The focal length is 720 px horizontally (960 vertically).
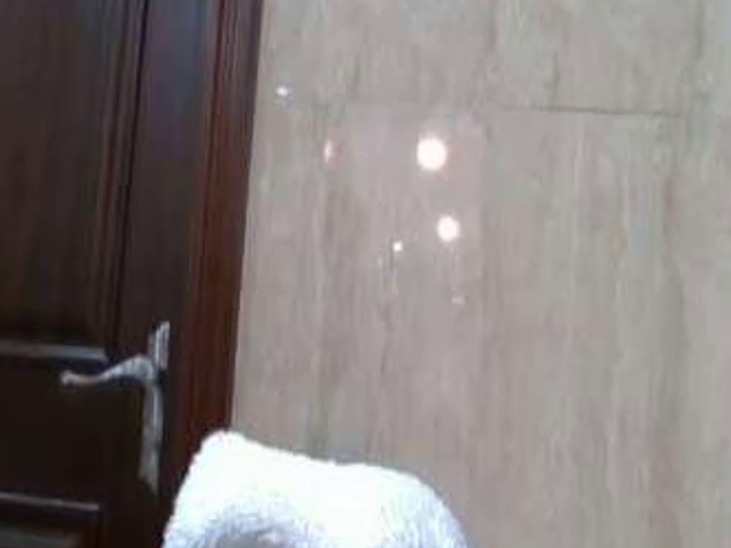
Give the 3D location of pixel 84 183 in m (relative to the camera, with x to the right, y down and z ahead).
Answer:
(-0.340, -0.080, 0.872)

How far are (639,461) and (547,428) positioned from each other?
0.09 meters

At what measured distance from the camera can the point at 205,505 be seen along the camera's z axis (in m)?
0.19

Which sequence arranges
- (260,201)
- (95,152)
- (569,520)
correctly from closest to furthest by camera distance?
(569,520)
(260,201)
(95,152)

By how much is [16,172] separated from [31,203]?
0.123 feet

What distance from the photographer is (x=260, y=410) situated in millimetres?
699

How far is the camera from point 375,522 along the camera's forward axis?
17.4 cm

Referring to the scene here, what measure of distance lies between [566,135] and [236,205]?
1.072 ft

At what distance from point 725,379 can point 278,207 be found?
0.44 meters

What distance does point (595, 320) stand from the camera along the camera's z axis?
66.9cm

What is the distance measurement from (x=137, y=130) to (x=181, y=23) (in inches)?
4.40

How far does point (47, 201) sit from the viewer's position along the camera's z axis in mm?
876

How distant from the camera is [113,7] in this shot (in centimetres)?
90.5

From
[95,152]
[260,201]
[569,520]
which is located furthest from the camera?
[95,152]

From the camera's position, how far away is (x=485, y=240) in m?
0.69

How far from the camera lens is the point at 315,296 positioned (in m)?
0.71

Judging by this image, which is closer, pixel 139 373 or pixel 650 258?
pixel 650 258

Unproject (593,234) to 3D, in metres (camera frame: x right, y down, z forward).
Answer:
(0.216, -0.027, 0.682)

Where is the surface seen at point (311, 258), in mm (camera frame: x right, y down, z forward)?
(-54, -10, 716)

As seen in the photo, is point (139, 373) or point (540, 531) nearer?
point (540, 531)

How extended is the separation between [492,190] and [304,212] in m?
0.19

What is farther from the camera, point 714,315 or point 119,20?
point 119,20

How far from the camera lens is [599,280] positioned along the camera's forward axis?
0.67 metres
